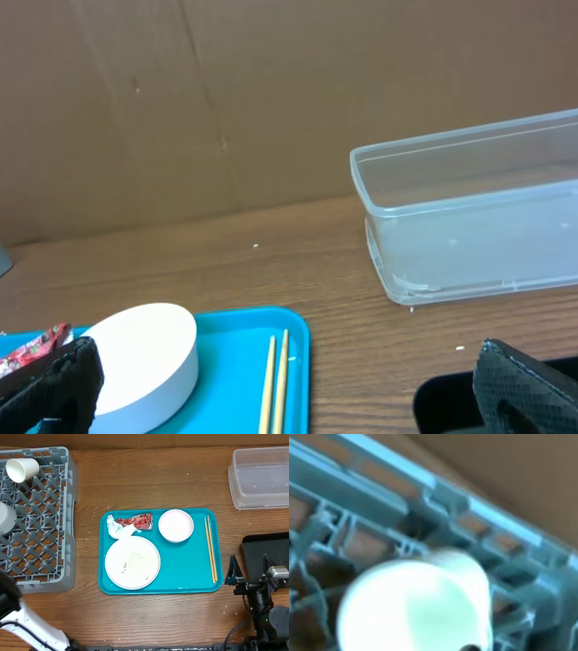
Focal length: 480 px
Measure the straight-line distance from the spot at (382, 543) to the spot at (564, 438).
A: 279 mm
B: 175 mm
B: 175 mm
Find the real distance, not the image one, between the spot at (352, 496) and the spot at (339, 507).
24 mm
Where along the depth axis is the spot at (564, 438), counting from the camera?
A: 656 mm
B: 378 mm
B: 378 mm
